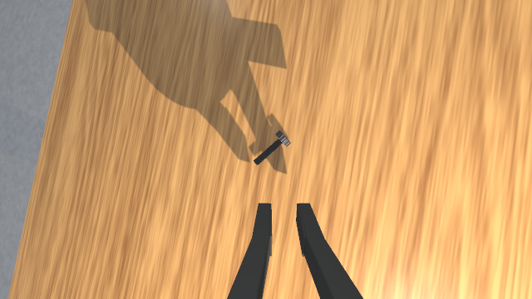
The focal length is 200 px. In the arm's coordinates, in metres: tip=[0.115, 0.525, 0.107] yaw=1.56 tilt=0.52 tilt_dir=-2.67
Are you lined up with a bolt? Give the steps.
Bolt: pixel (273, 147)
Where the gripper would land: (290, 203)
Gap right in the image ≈ -0.014 m
Gap up in the image ≈ 0.047 m
Image right, in the arm's axes = (cos(yaw), sin(yaw)) = (cos(1.56), sin(1.56)) = (0.011, 1.000)
Image up, in the arm's axes = (-sin(yaw), cos(yaw)) = (-1.000, 0.011)
Move = gap right × image right + gap up × image up = -0.014 × (0.011, 1.000) + 0.047 × (-1.000, 0.011) = (-0.047, -0.013) m
Target = tip + move = (0.115, 0.525) + (-0.047, -0.013) = (0.068, 0.512) m
Length of the move = √((-0.047)² + (-0.013)²) = 0.049 m
Lined up (within 0.02 m)? 0.049 ≥ 0.02, so no
